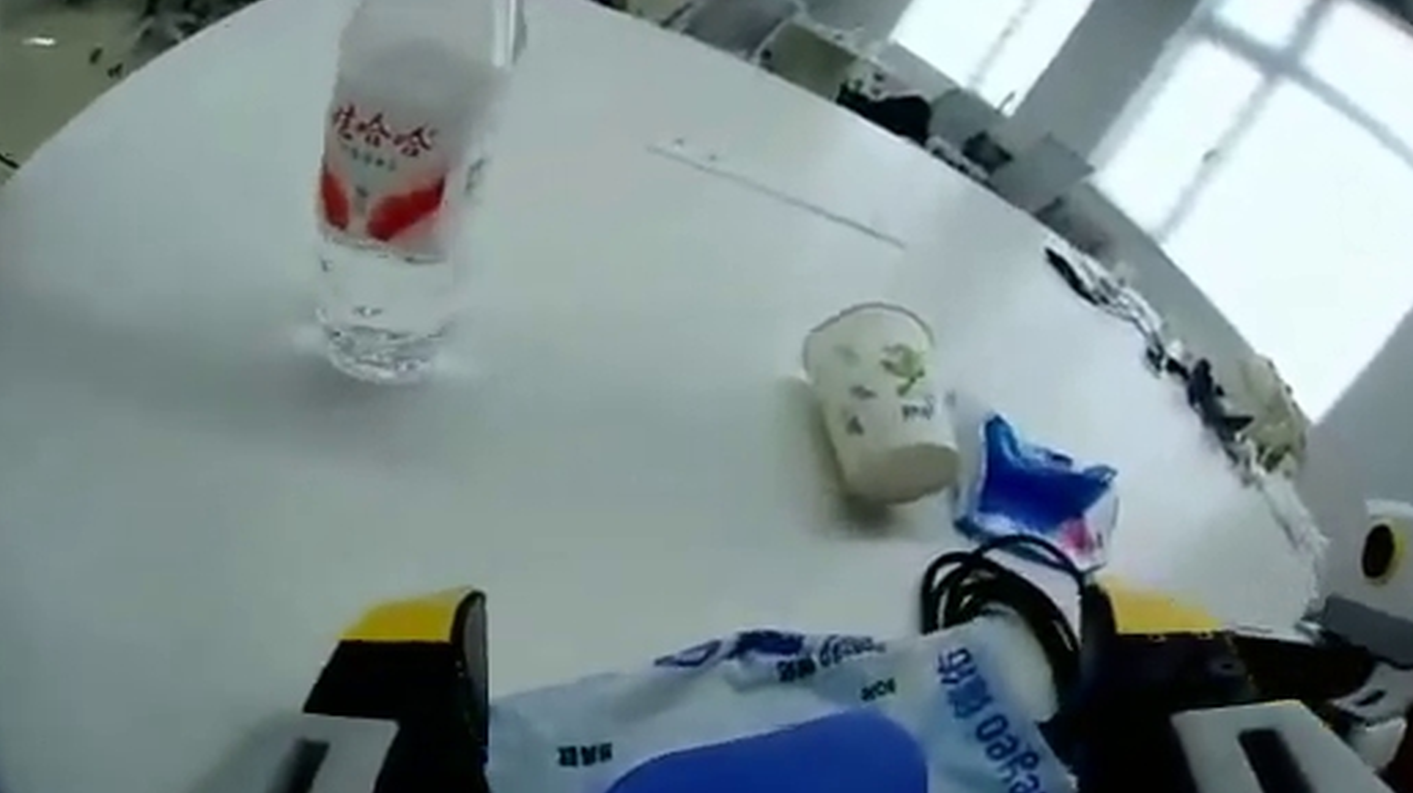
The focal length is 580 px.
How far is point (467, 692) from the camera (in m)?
0.07
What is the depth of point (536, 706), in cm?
12.6
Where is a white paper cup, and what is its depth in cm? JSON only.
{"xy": [868, 358], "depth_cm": 27.0}
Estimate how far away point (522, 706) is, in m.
0.12
